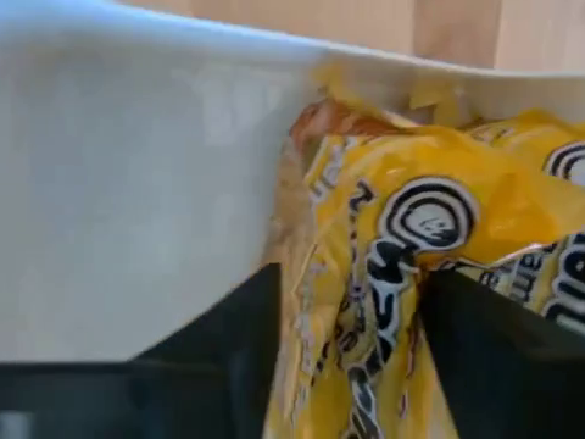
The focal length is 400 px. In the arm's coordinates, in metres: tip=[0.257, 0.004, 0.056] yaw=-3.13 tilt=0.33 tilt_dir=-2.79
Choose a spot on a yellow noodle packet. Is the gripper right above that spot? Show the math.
Yellow noodle packet: at (453, 254)
Where the gripper would land: (347, 287)
Gap right in the image: about 0.014 m
Gap up in the image: about 0.017 m
Image right, in the arm's axes = (cos(yaw), sin(yaw)) = (cos(-3.13), sin(-3.13)) = (-1.000, -0.012)
Image up, in the arm's axes = (-sin(yaw), cos(yaw)) = (0.012, -1.000)
Move = gap right * image right + gap up * image up = 0.014 * (-1.000, -0.012) + 0.017 * (0.012, -1.000) = (-0.014, -0.017) m
New position = tip + move = (0.257, 0.004) + (-0.014, -0.017) = (0.243, -0.013) m
Distance to move = sqrt((-0.014)^2 + (-0.017)^2) = 0.022 m
Lined up (within 0.02 m)? 0.022 >= 0.02, so no
